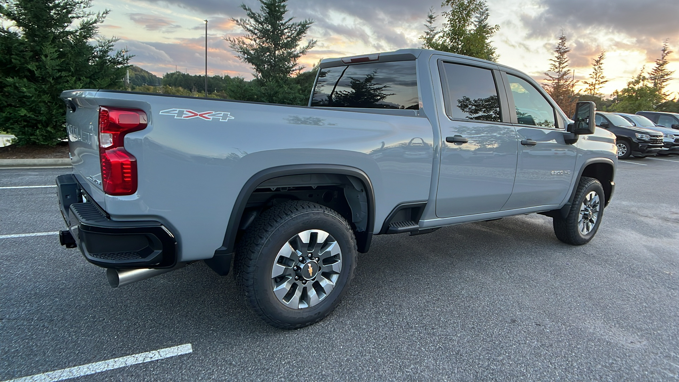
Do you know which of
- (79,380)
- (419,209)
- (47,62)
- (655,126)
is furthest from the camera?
(655,126)

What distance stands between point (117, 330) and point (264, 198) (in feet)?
4.14

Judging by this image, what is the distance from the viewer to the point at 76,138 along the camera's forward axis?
9.04ft

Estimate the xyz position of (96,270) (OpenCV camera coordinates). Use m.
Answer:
(-2.08, 0.68, 3.48)

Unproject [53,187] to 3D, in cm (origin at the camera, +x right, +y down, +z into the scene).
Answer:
(-466, -6, 663)

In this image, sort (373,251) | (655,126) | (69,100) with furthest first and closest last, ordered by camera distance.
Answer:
(655,126) → (373,251) → (69,100)

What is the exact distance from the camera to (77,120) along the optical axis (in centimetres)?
264

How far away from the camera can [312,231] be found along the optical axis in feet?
8.64

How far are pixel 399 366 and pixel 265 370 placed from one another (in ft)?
2.53

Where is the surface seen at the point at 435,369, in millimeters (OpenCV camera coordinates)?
(555, 1036, 2359)

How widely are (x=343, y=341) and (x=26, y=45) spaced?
11.3m

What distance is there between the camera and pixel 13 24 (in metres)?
9.73

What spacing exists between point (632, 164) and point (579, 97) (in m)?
34.2

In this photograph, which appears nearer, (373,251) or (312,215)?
(312,215)

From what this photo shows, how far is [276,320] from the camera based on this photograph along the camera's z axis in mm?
2594

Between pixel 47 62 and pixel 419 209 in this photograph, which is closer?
pixel 419 209

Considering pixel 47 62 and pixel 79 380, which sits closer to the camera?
pixel 79 380

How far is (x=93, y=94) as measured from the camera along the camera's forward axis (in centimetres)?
215

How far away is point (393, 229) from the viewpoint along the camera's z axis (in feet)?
10.2

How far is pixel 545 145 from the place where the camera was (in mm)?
3971

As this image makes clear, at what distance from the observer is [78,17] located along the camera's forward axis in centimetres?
1052

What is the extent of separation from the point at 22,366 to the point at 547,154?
4392mm

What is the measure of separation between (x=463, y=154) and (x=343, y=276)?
1.39 m
